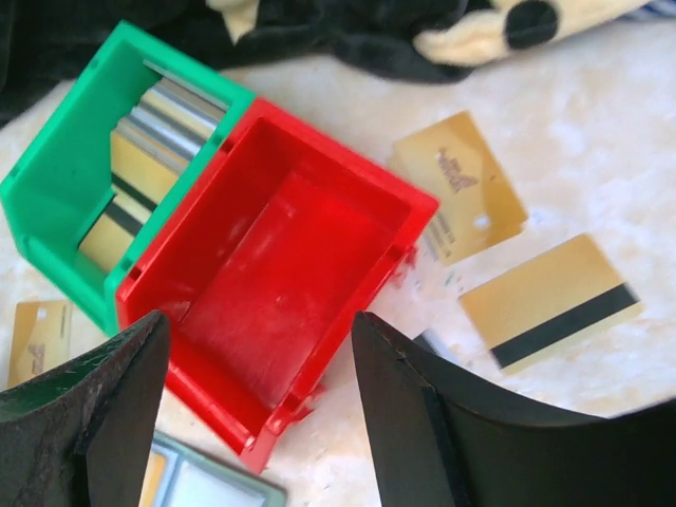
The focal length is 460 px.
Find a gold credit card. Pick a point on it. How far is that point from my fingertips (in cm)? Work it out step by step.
Where the fingertips would meet: pixel (262, 319), depth ≈ 14.9 cm
Gold credit card: pixel (444, 158), depth ≈ 30.7 cm
Ahead = object depth - fingertip depth = 30.7 - 14.9 = 15.8 cm
Right of the fingertips ≈ 11.8 cm
Down from the fingertips ≈ -8.6 cm
Distance = √(ahead² + right² + down²) = √(15.8² + 11.8² + (-8.6)²) = 21.5 cm
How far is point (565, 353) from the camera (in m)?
0.263
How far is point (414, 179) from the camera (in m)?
0.309
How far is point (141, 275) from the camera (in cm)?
25.6
